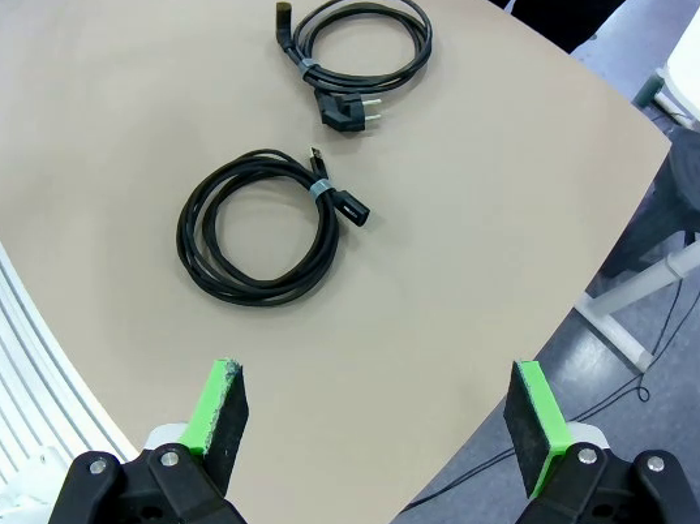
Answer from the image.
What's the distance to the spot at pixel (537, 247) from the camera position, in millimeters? About 396 millimeters from the camera.
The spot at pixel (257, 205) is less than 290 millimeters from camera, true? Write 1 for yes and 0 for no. 0
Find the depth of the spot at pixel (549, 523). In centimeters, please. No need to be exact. Roughly 7 centimeters.
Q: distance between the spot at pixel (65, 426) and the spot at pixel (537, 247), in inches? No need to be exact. It comes to 22 inches.
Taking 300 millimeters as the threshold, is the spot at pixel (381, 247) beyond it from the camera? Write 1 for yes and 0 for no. 1
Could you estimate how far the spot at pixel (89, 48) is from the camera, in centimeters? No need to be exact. I'd say 48 centimeters.
